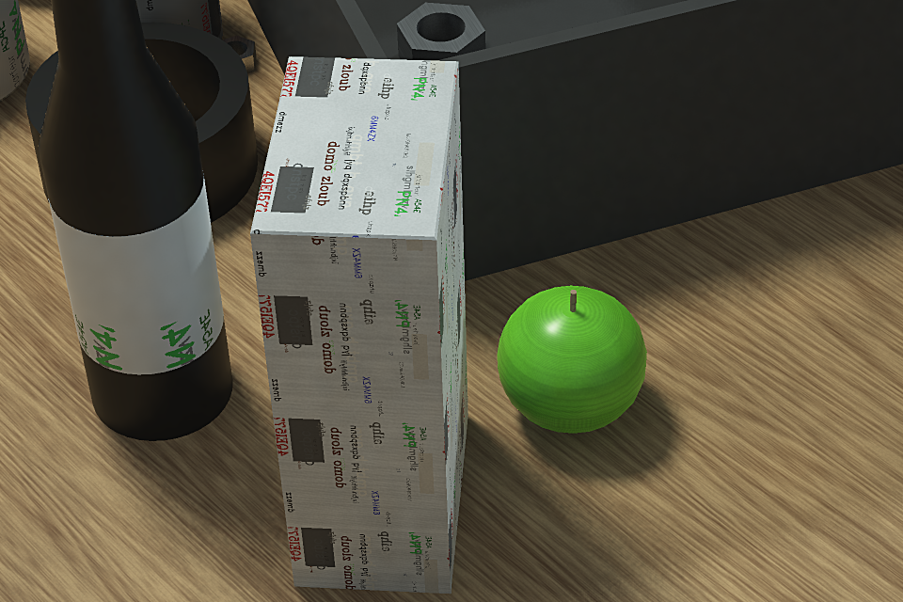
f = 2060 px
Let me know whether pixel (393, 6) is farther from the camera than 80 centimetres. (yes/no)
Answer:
Yes
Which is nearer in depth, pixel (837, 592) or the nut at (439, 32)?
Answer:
pixel (837, 592)
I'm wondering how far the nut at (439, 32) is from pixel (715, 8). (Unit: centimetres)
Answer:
20.7
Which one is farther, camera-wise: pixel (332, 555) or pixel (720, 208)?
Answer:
pixel (720, 208)
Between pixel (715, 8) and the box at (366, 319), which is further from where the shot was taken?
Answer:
pixel (715, 8)
